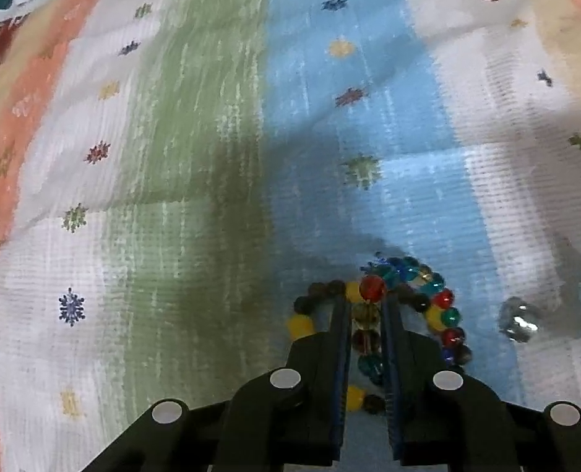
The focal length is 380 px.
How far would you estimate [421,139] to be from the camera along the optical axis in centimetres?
20.1

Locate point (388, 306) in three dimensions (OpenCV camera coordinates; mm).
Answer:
(29, 22, 111)

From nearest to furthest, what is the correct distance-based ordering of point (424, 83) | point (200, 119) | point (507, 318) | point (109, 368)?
point (507, 318), point (109, 368), point (424, 83), point (200, 119)

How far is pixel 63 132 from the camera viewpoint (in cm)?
26.5

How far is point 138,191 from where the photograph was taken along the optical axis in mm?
225

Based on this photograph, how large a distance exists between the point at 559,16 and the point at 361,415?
1.134 ft

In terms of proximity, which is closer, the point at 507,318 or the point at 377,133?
the point at 507,318

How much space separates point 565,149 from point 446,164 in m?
0.079

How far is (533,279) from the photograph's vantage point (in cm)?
16.0

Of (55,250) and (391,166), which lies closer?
(391,166)

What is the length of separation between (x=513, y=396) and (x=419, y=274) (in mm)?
76

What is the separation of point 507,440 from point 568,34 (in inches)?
12.60

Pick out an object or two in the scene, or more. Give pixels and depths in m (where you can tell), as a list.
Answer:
- clear silver ring [519,324]
- striped cloth [210,104]: 0.243 m
- multicolour bead bracelet [435,295]

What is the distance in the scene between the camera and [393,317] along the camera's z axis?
0.103m

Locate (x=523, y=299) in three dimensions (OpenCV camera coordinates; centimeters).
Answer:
(11.1, 3.2, 15.8)

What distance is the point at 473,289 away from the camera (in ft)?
0.544

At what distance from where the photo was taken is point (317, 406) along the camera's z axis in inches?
2.93

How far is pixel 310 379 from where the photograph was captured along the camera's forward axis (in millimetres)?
82
